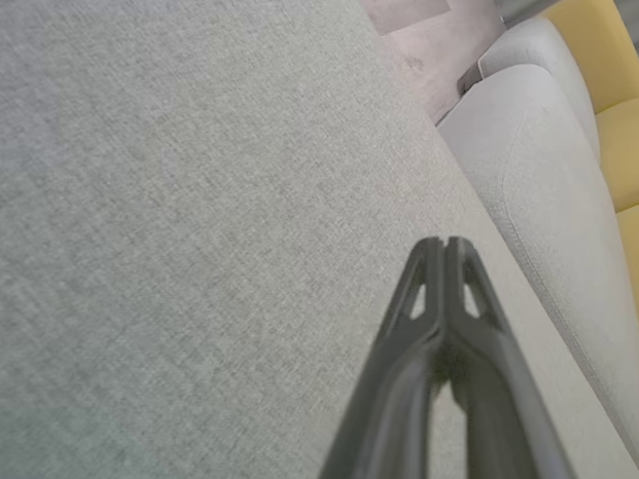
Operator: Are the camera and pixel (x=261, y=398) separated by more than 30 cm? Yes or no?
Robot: No
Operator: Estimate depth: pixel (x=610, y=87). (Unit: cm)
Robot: About 238 cm from the camera.
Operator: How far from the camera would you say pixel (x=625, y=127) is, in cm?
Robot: Looks like 204 cm.
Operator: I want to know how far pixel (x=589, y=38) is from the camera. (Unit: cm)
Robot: Maybe 237 cm.
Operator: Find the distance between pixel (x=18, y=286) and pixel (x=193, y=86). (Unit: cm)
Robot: Around 10 cm, point to point.
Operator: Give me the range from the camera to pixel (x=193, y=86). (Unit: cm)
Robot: Roughly 20 cm from the viewpoint.
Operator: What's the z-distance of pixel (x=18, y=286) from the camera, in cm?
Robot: It's roughly 13 cm from the lens.
